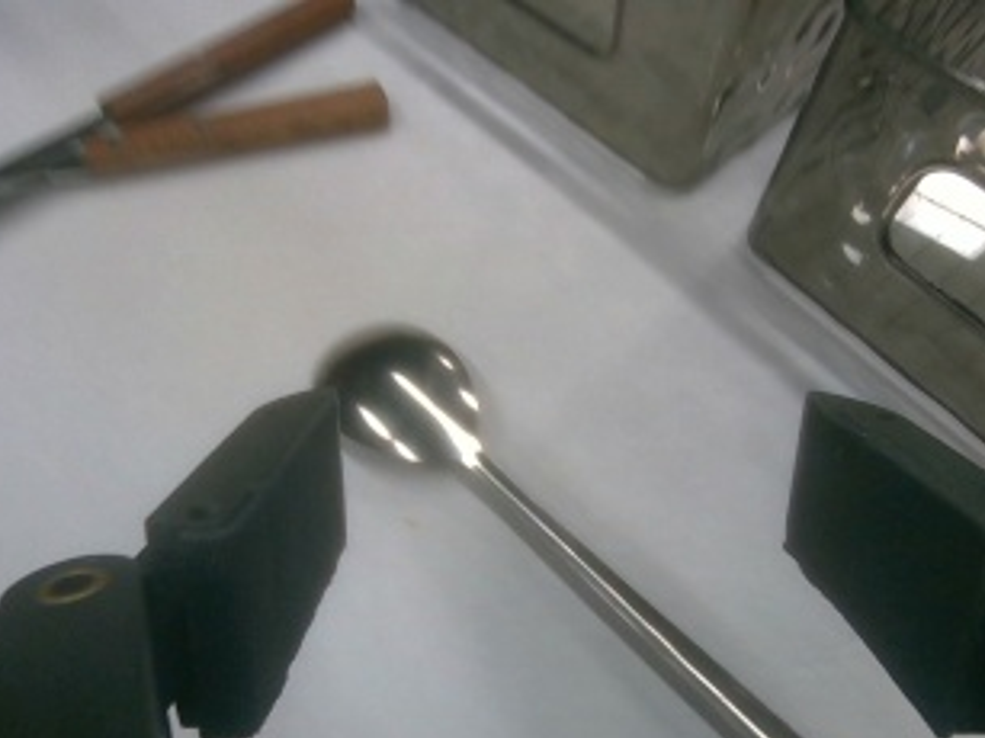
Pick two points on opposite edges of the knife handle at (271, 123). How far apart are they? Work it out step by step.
Physical size ~ 9.9 cm
Edge pixels: (81, 156), (388, 103)
Apparent size = sqrt((388 - 81)**2 + (156 - 103)**2) = 312 px
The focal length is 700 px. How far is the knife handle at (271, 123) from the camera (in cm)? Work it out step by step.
Depth = focal length * physical size / apparent size = 700 * 9.9 / 312 = 22.2 cm
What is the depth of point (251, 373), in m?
0.195
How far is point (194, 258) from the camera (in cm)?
21.4
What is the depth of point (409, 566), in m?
0.170
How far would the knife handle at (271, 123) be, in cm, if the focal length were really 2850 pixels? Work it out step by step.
Depth = focal length * physical size / apparent size = 2850 * 9.9 / 312 = 90.4 cm
